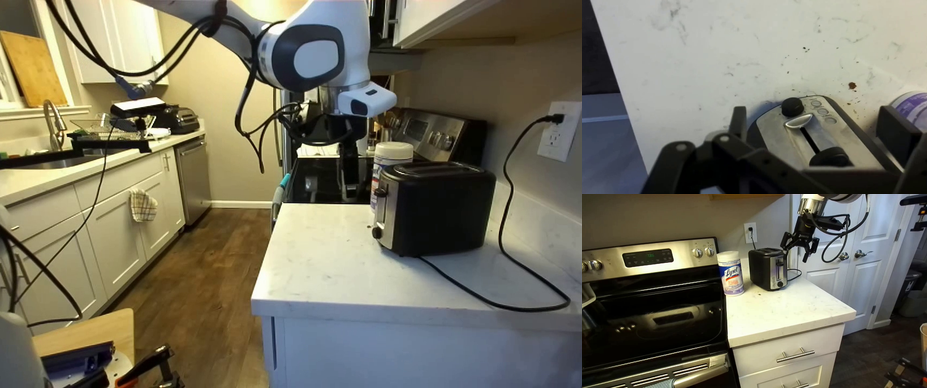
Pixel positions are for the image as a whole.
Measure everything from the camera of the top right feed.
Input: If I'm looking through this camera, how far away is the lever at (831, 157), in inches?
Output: 8.4 in
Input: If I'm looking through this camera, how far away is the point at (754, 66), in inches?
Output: 12.5 in
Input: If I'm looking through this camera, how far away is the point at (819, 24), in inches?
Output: 12.2 in
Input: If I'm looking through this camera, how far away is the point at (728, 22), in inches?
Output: 11.3 in
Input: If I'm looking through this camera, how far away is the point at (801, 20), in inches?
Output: 11.9 in
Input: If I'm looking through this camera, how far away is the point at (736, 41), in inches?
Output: 11.8 in
